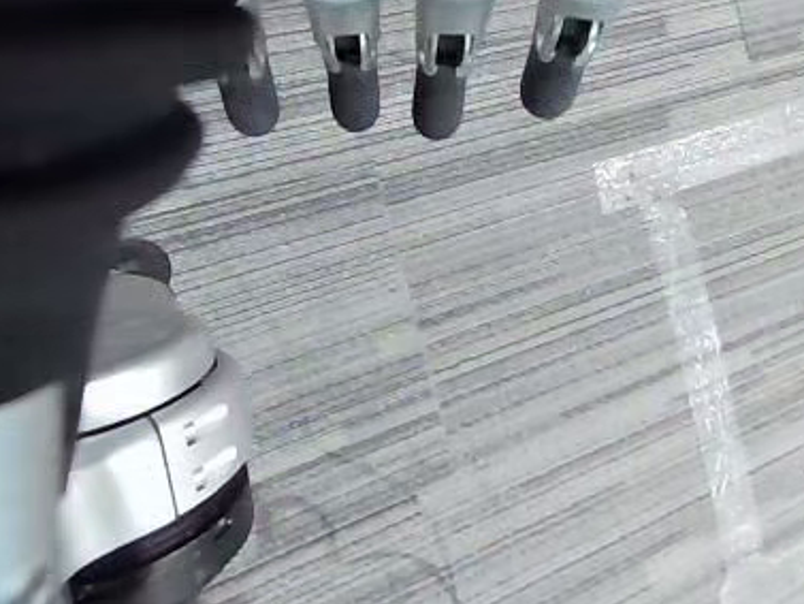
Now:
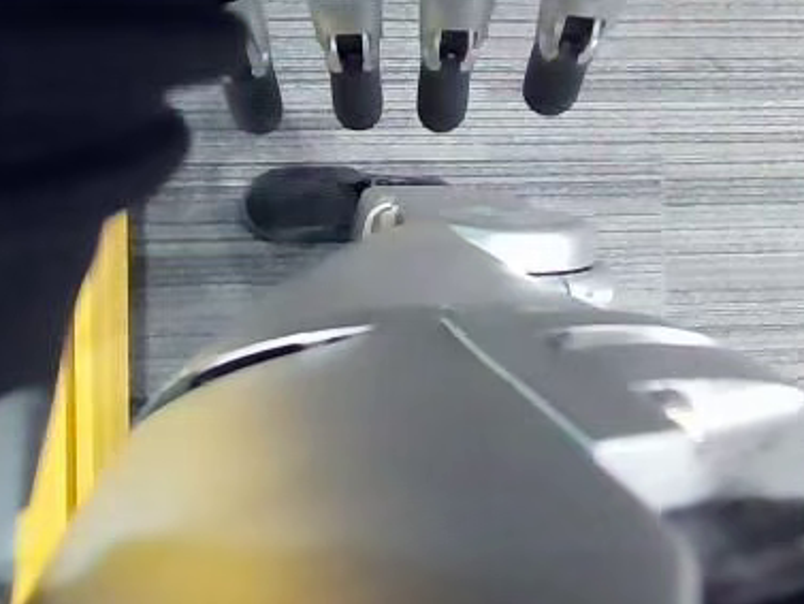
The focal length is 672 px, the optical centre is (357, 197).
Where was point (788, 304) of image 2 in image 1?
[518, 267]
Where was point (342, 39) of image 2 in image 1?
on the gripper
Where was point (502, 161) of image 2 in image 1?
[218, 203]
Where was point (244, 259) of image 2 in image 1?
out of view
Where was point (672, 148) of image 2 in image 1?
[382, 149]
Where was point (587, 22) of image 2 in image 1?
on the gripper
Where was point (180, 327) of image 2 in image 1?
out of view
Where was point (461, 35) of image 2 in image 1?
on the gripper
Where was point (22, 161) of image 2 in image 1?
on the gripper
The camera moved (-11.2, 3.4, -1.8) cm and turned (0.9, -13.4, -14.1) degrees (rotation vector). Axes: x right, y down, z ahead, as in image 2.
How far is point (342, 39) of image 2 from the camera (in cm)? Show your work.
Match in image 1: it moves with the camera, so can't triangulate
Depth ≈ 16.2 cm
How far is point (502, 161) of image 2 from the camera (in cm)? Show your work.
Match in image 1: (218, 203)
Lens distortion: small
Without the rotation = (218, 203) rotated by (-0.9, 13.4, 14.1) degrees = (377, 199)
Parallax in x = 377 − 502 = -125 px
Pixels from centre = 377 − 357 = 20 px
Depth = (focal length × move right − pixels from centre × move ahead) ÷ parallax = (672 × (-11.2) − 20 × (-1.8)) ÷ (-125) = (-7526.4 − (-36)) ÷ (-125) = -7490.4 ÷ (-125) = 59.9 cm
